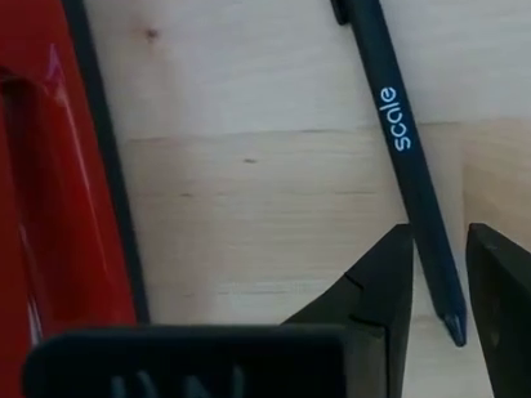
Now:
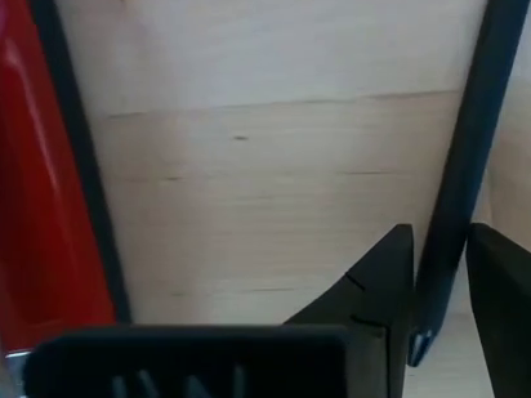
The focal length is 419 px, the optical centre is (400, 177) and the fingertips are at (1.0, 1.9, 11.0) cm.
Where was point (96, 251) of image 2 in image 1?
[121, 258]
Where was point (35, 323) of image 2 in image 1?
[66, 321]
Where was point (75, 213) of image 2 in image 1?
[105, 225]
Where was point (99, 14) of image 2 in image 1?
[130, 55]
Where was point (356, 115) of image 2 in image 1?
[348, 142]
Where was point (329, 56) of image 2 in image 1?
[325, 92]
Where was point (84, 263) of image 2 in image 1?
[111, 268]
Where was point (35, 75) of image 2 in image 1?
[77, 107]
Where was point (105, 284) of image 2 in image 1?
[127, 286]
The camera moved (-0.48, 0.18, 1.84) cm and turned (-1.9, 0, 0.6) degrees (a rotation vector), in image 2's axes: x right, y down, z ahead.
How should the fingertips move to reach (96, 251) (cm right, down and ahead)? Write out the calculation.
In image 1: (121, 258)
Lens distortion: small
With the camera's turn undone = (121, 258) rotated by (1.9, 0, -0.6) degrees = (123, 247)
Disparity in x = 123 - 96 = 27 px
Pixels from centre = 123 - 400 = -277 px
Depth = (focal length × move right - pixels from centre × move ahead) / disparity = (419 × (-0.48) - (-277) × 1.84) / 27 = (-201.12 - (-509.68)) / 27 = 308.56 / 27 = 11.4 cm
Right of the camera ≈ -8.4 cm
Down from the camera ≈ 2.1 cm
Offset = (right, down, depth) - fingertips = (-8.4, 2.1, 11.4) - (1.0, 1.9, 11.0) = (-9.4, 0.2, 0.4) cm
Between the fingers? no
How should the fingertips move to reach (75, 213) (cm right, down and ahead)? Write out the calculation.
In image 1: (105, 225)
Lens distortion: small
With the camera's turn undone = (105, 225) rotated by (1.9, 0, -0.6) degrees = (106, 214)
Disparity in x = 106 - 75 = 31 px
Pixels from centre = 106 - 400 = -294 px
Depth = (focal length × move right - pixels from centre × move ahead) / disparity = (419 × (-0.48) - (-294) × 1.84) / 31 = (-201.12 - (-540.96)) / 31 = 339.84 / 31 = 11.0 cm
Right of the camera ≈ -8.7 cm
Down from the camera ≈ 1.0 cm
Offset = (right, down, depth) - fingertips = (-8.7, 1.0, 11.0) - (1.0, 1.9, 11.0) = (-9.7, -0.9, 0.0) cm
Between the fingers? no
